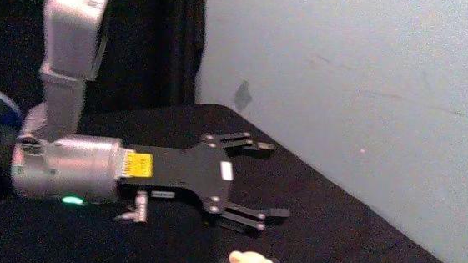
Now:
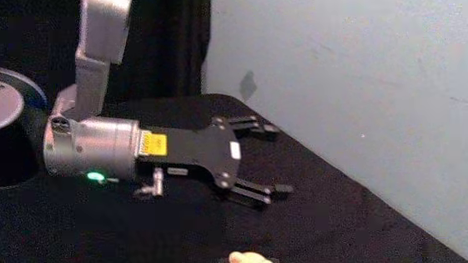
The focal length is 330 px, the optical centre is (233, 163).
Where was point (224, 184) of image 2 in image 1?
[214, 209]
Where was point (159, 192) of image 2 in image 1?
[142, 218]
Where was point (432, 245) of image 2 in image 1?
out of view
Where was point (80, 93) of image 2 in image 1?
[51, 112]
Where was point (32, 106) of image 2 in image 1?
[2, 123]
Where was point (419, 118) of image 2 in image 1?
[422, 133]
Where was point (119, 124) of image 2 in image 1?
[98, 144]
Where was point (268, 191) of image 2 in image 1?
[262, 216]
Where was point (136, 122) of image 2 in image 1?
[118, 140]
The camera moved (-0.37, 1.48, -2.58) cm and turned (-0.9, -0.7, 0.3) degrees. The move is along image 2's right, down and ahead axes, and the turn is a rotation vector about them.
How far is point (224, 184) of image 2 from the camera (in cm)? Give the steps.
Match in image 1: (214, 209)
Lens distortion: small
With the camera's turn undone = (214, 209) rotated by (0.9, 0.7, -0.3) degrees = (218, 204)
Shift in y = 204 − 184 = 20 px
Pixels from centre = 204 − 163 = 41 px
Depth = (focal length × move down − pixels from centre × move ahead) / shift = (330 × 1.48 − 41 × (-2.58)) / 20 = (488.4 − (-105.78)) / 20 = 594.18 / 20 = 29.7 cm
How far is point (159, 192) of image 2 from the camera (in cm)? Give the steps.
Match in image 1: (142, 218)
Lens distortion: small
With the camera's turn undone = (142, 218) rotated by (0.9, 0.7, -0.3) degrees = (147, 213)
Shift in y = 213 − 192 = 21 px
Pixels from centre = 213 − 163 = 50 px
Depth = (focal length × move down − pixels from centre × move ahead) / shift = (330 × 1.48 − 50 × (-2.58)) / 21 = (488.4 − (-129)) / 21 = 617.4 / 21 = 29.4 cm
